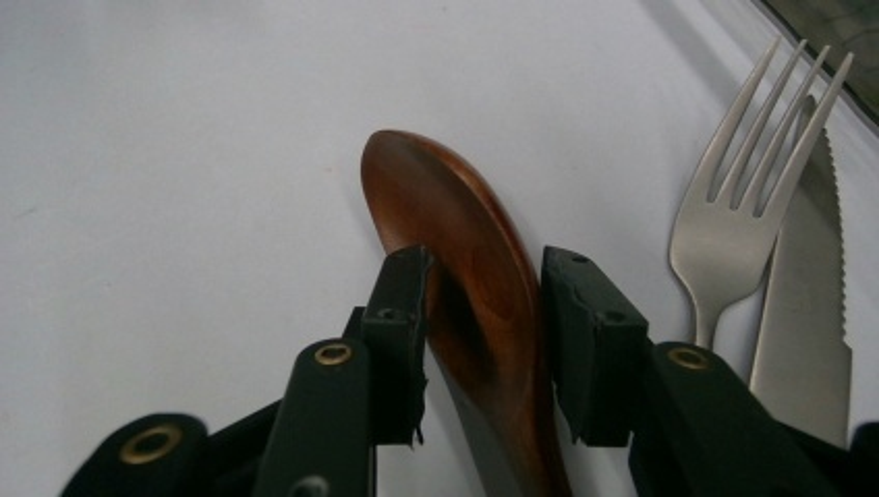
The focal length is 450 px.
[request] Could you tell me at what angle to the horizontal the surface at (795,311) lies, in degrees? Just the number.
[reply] 1
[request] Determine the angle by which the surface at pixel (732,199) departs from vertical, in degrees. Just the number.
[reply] 84
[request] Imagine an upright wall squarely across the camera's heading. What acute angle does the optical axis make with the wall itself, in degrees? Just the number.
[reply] 21
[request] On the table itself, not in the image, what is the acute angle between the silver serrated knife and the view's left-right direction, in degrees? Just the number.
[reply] 71
